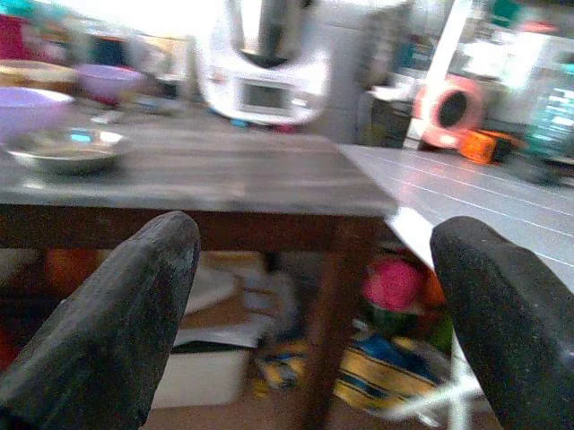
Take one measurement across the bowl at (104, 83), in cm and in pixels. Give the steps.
True size ≈ 11.6 cm
Endpoints: (79, 77), (133, 90)
Size in the image = √((133 − 79)² + (90 − 77)²) = 56 px
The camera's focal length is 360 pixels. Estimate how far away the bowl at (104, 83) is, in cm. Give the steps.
Depth = focal length × true size / size in the image = 360 × 11.6 / 56 = 74.6 cm
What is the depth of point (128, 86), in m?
0.813
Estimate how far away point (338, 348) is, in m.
0.638
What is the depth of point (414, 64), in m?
0.948
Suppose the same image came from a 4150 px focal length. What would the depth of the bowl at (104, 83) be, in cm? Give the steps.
Depth = focal length × true size / size in the image = 4150 × 11.6 / 56 = 859.6 cm
